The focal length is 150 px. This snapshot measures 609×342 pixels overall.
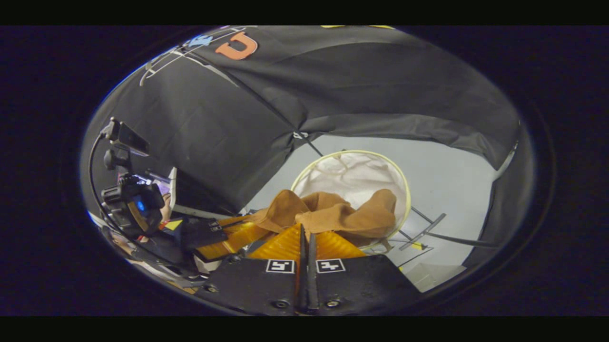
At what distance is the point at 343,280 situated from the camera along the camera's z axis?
0.181ft

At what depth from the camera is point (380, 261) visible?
6.5 cm

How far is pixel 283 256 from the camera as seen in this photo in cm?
9.3

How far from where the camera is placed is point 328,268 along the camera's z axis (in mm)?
67

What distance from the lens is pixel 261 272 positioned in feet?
0.206

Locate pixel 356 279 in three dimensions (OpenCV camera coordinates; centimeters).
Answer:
(2.7, 5.9, 5.4)

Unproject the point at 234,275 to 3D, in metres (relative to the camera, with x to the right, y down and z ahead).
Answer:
(-0.040, 0.060, 0.055)

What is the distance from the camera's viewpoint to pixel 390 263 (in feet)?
0.201

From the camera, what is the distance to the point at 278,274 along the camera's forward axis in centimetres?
6.2

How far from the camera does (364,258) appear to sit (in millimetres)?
73

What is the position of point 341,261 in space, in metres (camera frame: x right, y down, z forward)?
(0.023, 0.055, 0.073)

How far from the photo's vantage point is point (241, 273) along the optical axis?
59 millimetres
